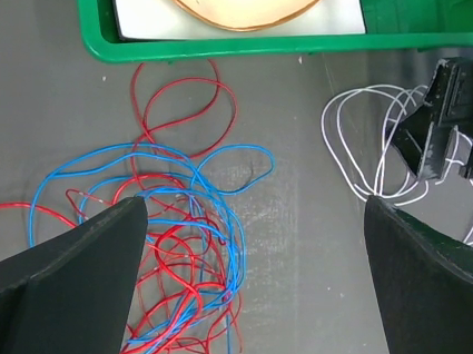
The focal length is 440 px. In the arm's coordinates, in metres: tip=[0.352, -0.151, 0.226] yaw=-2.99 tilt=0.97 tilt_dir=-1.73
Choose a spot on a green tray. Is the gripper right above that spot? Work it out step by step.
Green tray: pixel (455, 6)
Spot straight below the gripper: (150, 185)
Error right in the picture ≈ 0.298 m
Error up in the picture ≈ 0.173 m
Picture right, in the arm's axes = (cos(yaw), sin(yaw)) = (cos(-2.99), sin(-2.99)) = (-0.989, -0.151)
Picture up, in the arm's axes = (-sin(yaw), cos(yaw)) = (0.151, -0.989)
Move = error right * picture right + error up * picture up = 0.298 * (-0.989, -0.151) + 0.173 * (0.151, -0.989) = (-0.269, -0.216) m
New position = tip + move = (0.352, -0.151) + (-0.269, -0.216) = (0.083, -0.367) m
Length of the move = sqrt((-0.269)^2 + (-0.216)^2) = 0.345 m
Lined up (within 0.02 m)? 0.345 >= 0.02, so no
